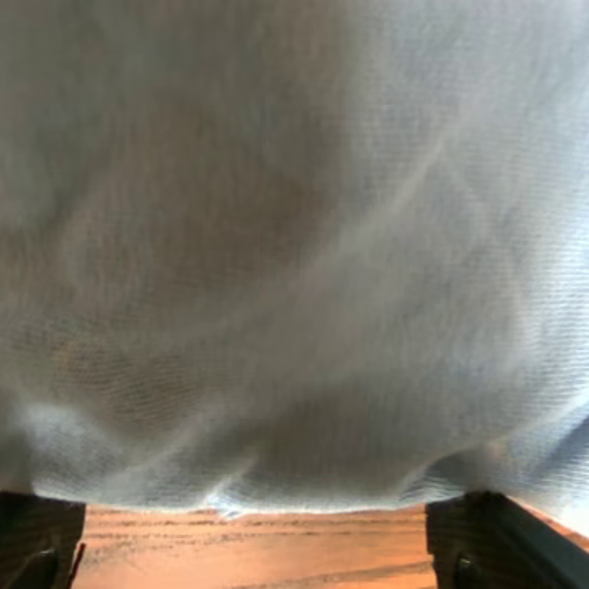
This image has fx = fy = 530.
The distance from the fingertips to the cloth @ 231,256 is 5 cm.
